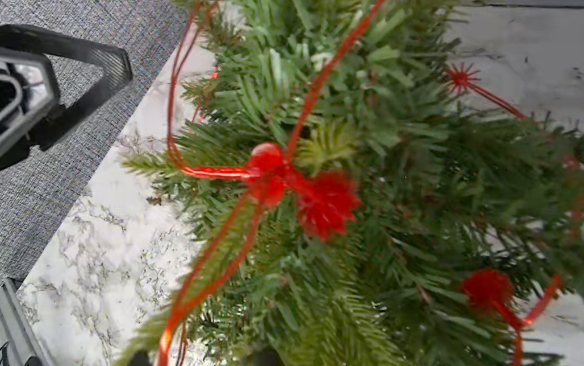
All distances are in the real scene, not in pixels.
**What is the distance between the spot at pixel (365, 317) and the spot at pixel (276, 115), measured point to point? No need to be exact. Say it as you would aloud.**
nine centimetres

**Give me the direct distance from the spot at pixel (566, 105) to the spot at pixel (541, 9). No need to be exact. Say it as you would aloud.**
thirteen centimetres

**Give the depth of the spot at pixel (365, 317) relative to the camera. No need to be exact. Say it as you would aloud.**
eighteen centimetres

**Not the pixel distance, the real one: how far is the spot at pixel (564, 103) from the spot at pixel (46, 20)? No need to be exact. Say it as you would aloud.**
seventy-seven centimetres

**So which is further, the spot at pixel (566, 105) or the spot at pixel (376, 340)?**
the spot at pixel (566, 105)

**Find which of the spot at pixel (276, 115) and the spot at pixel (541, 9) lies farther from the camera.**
the spot at pixel (541, 9)

